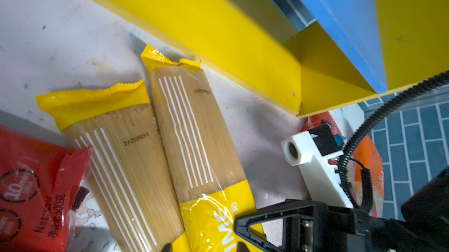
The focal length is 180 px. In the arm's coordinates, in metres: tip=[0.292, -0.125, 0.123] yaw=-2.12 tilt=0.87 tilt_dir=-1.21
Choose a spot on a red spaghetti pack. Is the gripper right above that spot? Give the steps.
Red spaghetti pack: at (14, 176)
Where the gripper would land: (141, 221)
Offset right in the image ≈ -0.087 m
Offset up in the image ≈ 0.037 m
Image right, in the arm's axes = (cos(yaw), sin(yaw)) = (cos(-2.12), sin(-2.12)) = (-0.522, -0.853)
Image up, in the arm's axes = (-sin(yaw), cos(yaw)) = (0.853, -0.522)
Move = offset right * image right + offset up * image up = -0.087 * (-0.522, -0.853) + 0.037 * (0.853, -0.522) = (0.077, 0.055) m
New position = tip + move = (0.292, -0.125) + (0.077, 0.055) = (0.369, -0.070) m
Distance to move = sqrt(0.077^2 + 0.055^2) = 0.095 m
Lined up (within 0.02 m)? 0.095 >= 0.02, so no
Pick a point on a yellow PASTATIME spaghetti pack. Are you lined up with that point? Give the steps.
Yellow PASTATIME spaghetti pack: at (211, 185)
Where the gripper would land: (141, 221)
Offset right in the image ≈ 0.057 m
Offset up in the image ≈ 0.029 m
Image right, in the arm's axes = (cos(yaw), sin(yaw)) = (cos(-2.12), sin(-2.12)) = (-0.522, -0.853)
Image up, in the arm's axes = (-sin(yaw), cos(yaw)) = (0.853, -0.522)
Move = offset right * image right + offset up * image up = 0.057 * (-0.522, -0.853) + 0.029 * (0.853, -0.522) = (-0.005, -0.064) m
New position = tip + move = (0.292, -0.125) + (-0.005, -0.064) = (0.287, -0.189) m
Distance to move = sqrt((-0.005)^2 + (-0.064)^2) = 0.064 m
Lined up (within 0.02 m)? 0.064 >= 0.02, so no
